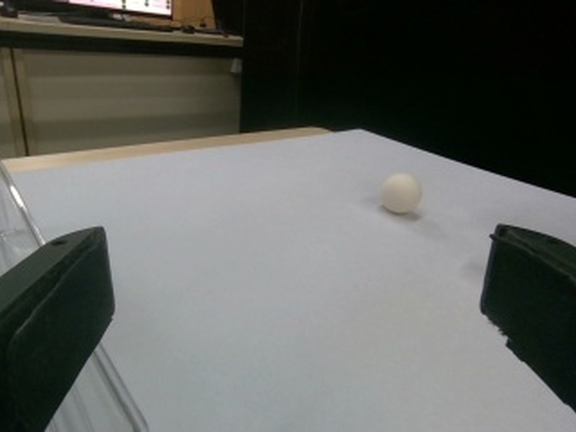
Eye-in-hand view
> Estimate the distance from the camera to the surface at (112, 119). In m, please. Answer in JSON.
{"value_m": 1.48}
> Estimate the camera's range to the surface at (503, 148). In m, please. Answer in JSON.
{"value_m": 0.90}
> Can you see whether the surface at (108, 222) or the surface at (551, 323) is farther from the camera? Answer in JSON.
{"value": "surface at (108, 222)"}
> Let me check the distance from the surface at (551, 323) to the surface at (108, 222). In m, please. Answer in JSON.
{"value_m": 0.30}
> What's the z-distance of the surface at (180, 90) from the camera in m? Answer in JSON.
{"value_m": 1.63}
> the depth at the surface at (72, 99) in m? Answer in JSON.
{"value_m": 1.36}
